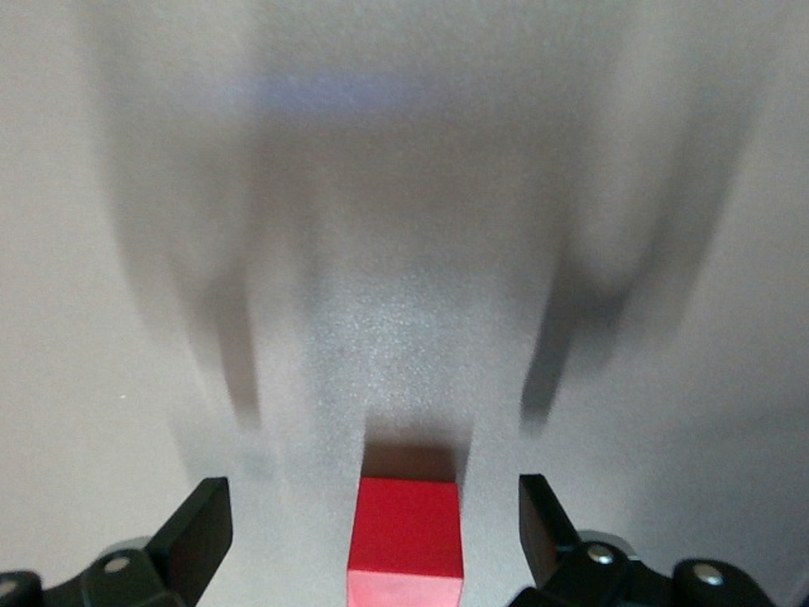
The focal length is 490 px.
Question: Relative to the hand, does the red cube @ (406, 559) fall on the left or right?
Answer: right

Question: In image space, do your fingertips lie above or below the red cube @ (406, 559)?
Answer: above

